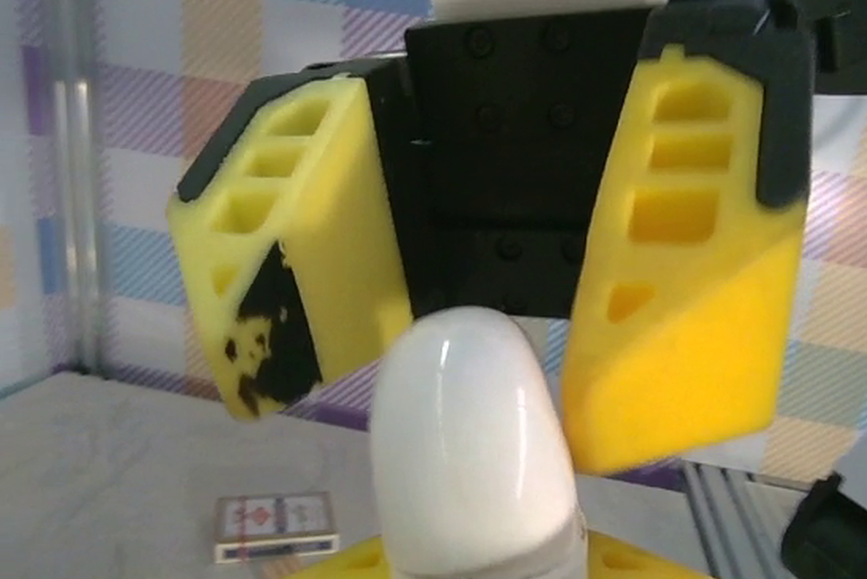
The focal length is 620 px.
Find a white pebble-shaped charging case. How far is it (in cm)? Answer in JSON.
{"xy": [474, 479], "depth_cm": 5.7}
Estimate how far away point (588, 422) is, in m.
0.07
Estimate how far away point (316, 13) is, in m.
0.63
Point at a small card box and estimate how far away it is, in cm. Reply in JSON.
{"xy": [278, 527], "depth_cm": 47.8}
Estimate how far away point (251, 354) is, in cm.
8.7
